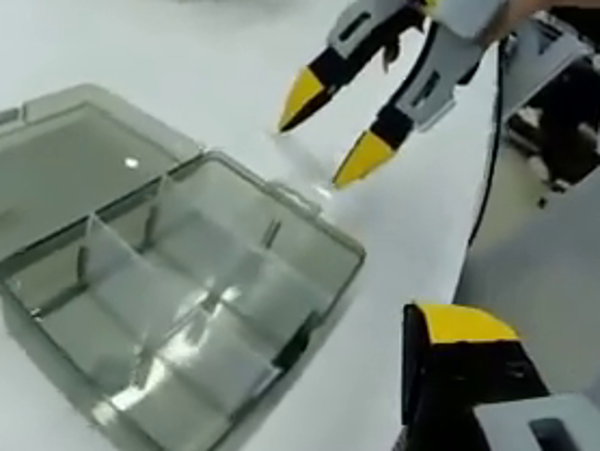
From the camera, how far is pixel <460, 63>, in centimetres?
Around 25.5 cm.
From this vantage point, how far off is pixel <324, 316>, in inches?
8.6 in, roughly.
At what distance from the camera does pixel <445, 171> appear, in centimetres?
48.2 cm.
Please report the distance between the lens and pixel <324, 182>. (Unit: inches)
It's 15.0 in away.
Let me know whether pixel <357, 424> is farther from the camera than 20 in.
Nope.
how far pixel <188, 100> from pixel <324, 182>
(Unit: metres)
roughly 0.145 m
